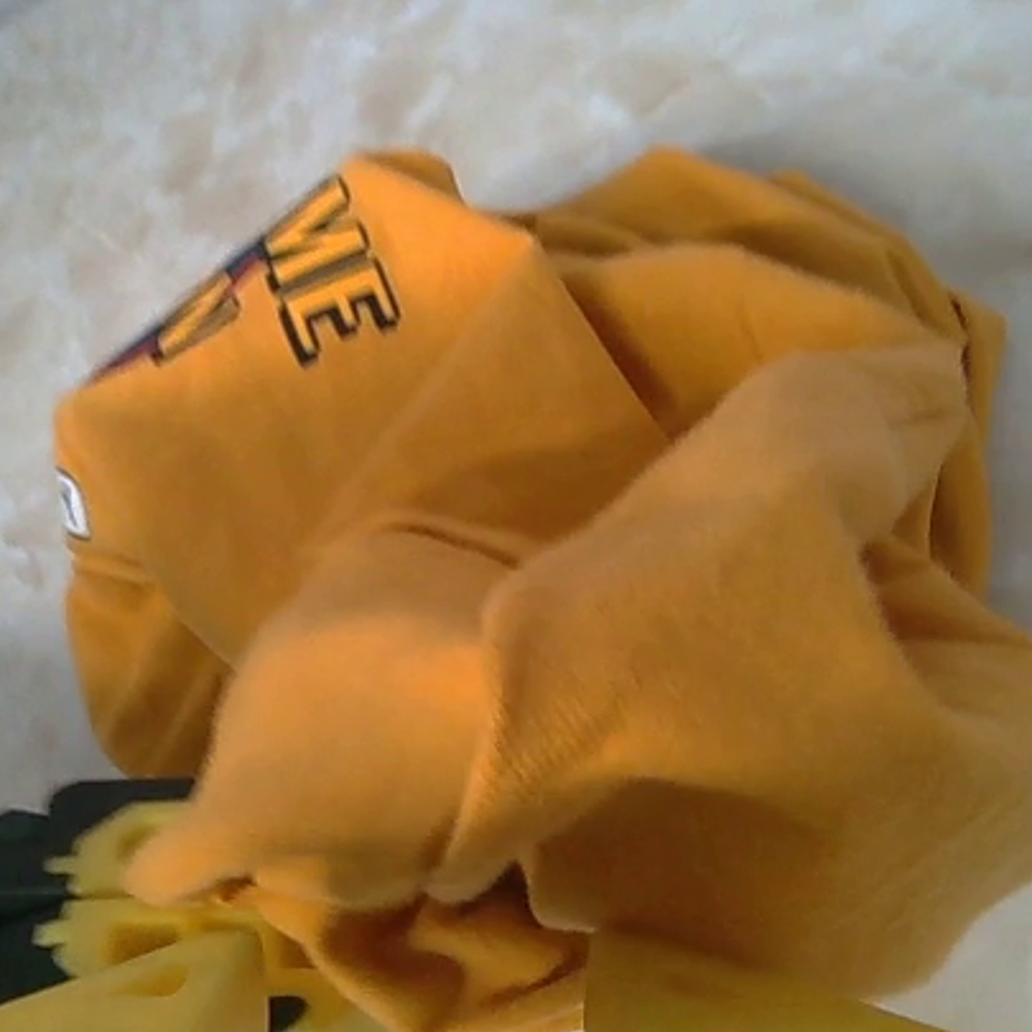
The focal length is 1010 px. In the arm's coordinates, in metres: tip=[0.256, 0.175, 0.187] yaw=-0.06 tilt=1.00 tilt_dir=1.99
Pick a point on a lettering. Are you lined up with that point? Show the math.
Lettering: pixel (332, 273)
Where the gripper would land if lowered vertically: (873, 996)
Offset right in the image ≈ -0.063 m
Offset up in the image ≈ 0.153 m
Image right, in the arm's axes = (cos(yaw), sin(yaw)) = (cos(-0.06), sin(-0.06)) = (0.998, -0.060)
Image up, in the arm's axes = (-sin(yaw), cos(yaw)) = (0.060, 0.998)
Move = offset right * image right + offset up * image up = -0.063 * (0.998, -0.060) + 0.153 * (0.060, 0.998) = (-0.054, 0.156) m
Target = tip + move = (0.256, 0.175) + (-0.054, 0.156) = (0.202, 0.331) m
Length of the move = sqrt((-0.054)^2 + 0.156^2) = 0.165 m
Lined up (within 0.02 m)? 0.165 >= 0.02, so no
